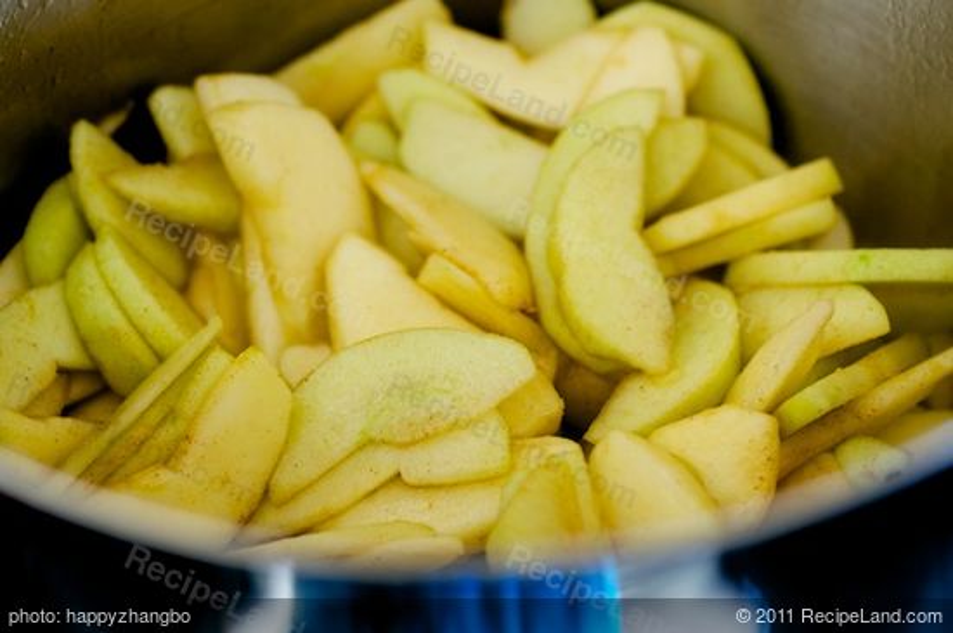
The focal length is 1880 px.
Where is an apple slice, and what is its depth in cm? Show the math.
Pixel: (553, 188)
Edge pixels: (546, 330), (605, 101)
Apparent span = sqrt((605 - 546)**2 + (330 - 101)**2) = 236 px
True span ~ 5.6 cm
Distance from the camera = focal length * true span / apparent span = 1880 * 5.6 / 236 = 44.6 cm
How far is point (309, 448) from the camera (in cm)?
40.2
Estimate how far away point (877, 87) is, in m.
0.47
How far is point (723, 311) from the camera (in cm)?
43.0
